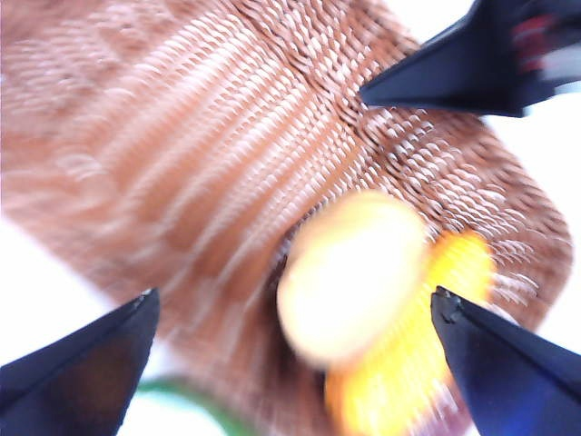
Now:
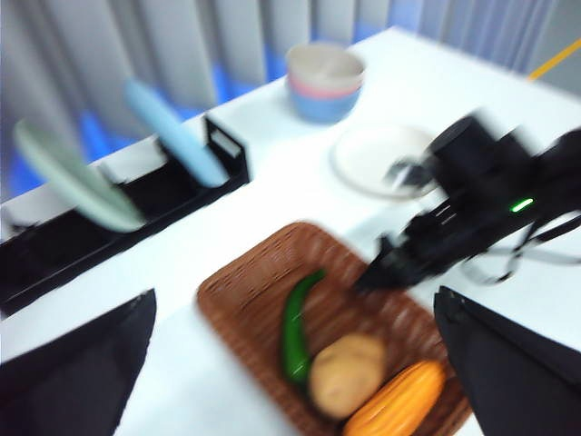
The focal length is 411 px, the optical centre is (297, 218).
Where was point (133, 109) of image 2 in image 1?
out of view
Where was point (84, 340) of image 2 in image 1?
on the gripper
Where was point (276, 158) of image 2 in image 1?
out of view
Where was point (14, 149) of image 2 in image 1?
out of view
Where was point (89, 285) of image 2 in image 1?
out of view
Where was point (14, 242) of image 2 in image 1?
out of view
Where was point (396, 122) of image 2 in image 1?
out of view
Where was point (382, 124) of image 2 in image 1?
out of view
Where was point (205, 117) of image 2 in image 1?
out of view
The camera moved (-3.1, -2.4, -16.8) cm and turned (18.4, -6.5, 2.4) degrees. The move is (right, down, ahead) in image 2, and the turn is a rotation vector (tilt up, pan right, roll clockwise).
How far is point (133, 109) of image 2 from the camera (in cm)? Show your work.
In image 1: out of view, so can't triangulate
Estimated depth ~ 55.7 cm
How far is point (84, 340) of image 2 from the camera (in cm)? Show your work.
In image 1: it moves with the camera, so can't triangulate
Estimated depth ~ 9.6 cm
